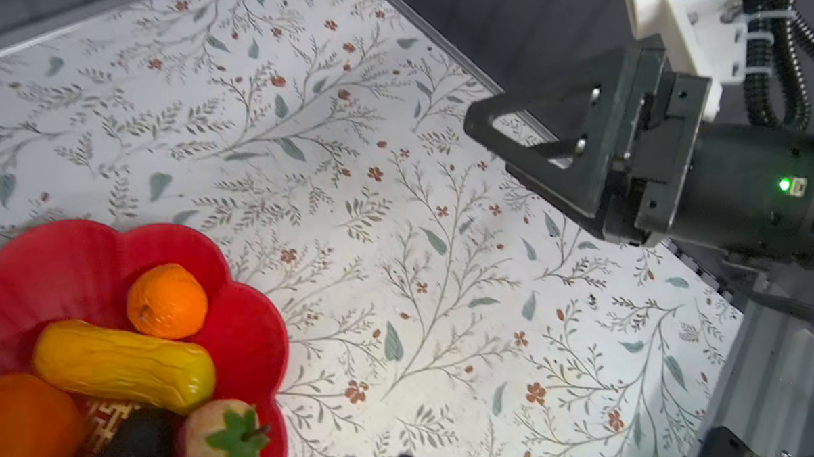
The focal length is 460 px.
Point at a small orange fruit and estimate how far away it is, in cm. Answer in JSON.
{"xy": [168, 297], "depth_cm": 31.9}
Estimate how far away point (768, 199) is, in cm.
19.6
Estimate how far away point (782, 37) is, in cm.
22.6
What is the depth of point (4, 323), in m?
0.315
